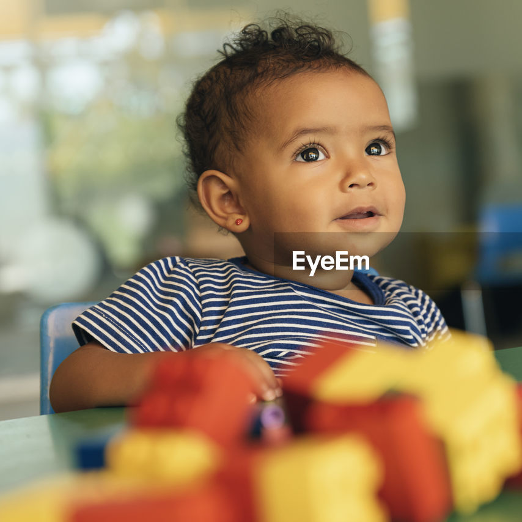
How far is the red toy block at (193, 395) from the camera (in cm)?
40.0
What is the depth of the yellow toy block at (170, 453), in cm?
37.5
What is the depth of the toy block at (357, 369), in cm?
43.7
